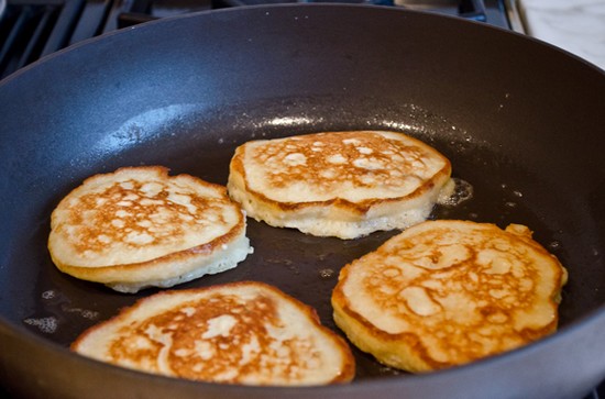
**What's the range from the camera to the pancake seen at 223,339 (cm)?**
~43.7 centimetres

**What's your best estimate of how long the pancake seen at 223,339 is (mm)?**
~98 millimetres

